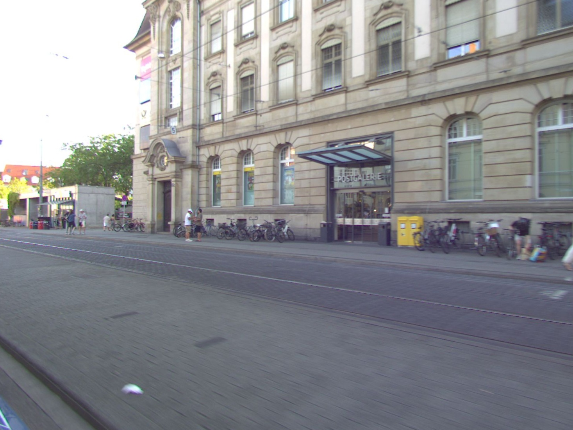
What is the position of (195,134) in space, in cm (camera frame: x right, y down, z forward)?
(-656, -564, 2817)

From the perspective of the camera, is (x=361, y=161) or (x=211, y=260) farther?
(x=361, y=161)

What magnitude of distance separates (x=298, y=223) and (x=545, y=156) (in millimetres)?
11780

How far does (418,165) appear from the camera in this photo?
16780mm

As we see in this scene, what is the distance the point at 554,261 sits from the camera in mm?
11597

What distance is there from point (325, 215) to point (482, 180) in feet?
25.5

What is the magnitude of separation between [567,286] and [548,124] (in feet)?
28.8

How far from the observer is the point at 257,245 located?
19.6 metres

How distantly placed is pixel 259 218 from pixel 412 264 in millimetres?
13838

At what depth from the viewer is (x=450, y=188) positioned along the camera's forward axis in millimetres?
16589

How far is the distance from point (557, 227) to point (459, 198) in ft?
12.6

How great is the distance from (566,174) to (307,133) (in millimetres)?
12077

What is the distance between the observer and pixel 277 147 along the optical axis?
904 inches

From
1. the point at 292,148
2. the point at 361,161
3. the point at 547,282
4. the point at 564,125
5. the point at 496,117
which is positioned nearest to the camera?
the point at 547,282

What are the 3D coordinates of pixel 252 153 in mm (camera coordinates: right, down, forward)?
(-2175, -3866, 25140)

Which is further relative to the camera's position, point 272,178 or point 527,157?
point 272,178

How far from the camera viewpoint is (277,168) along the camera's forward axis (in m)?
23.3

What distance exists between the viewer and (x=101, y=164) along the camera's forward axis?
163 feet

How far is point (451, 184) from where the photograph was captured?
16.6 meters

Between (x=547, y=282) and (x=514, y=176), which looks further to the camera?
(x=514, y=176)

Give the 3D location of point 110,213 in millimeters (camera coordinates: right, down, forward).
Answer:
(-20449, -199, 46173)

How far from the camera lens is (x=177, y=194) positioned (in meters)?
28.5

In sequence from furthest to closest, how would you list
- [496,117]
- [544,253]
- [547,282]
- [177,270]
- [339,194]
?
[339,194], [496,117], [544,253], [177,270], [547,282]
